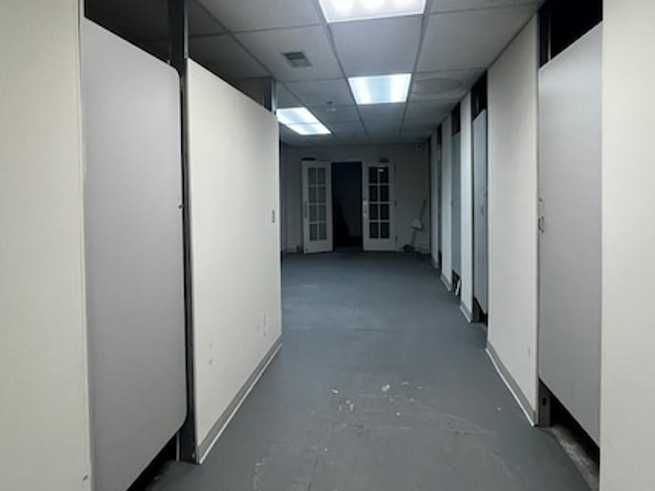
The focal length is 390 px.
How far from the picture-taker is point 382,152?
9117mm

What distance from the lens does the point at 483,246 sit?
154 inches

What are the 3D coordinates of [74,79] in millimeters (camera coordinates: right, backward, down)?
(-860, -1243, -568)

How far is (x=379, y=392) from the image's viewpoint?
2.99 m

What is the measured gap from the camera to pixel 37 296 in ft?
3.87

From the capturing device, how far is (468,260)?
4613 millimetres

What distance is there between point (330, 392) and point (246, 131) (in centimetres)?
201

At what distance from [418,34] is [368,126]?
153 inches

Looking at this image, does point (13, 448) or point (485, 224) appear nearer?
point (13, 448)

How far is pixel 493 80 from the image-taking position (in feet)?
10.7

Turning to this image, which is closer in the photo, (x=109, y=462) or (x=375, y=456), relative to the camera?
(x=109, y=462)

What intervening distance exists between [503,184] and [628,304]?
1.74 m

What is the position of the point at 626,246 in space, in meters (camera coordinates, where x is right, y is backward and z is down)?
(1.11, -1.53, -0.01)

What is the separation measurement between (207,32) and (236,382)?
7.76 ft

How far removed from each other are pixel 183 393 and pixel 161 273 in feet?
2.25

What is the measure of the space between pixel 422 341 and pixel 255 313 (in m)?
1.74

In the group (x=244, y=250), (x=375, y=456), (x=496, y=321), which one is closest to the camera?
(x=375, y=456)

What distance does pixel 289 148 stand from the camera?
363 inches

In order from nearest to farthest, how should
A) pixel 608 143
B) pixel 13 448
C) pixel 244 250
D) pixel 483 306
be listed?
1. pixel 13 448
2. pixel 608 143
3. pixel 244 250
4. pixel 483 306

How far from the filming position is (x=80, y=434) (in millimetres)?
1395

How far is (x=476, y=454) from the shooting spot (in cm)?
231

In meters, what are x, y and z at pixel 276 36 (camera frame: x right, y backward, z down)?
(-0.34, -2.49, -1.42)

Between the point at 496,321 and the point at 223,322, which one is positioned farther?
the point at 496,321
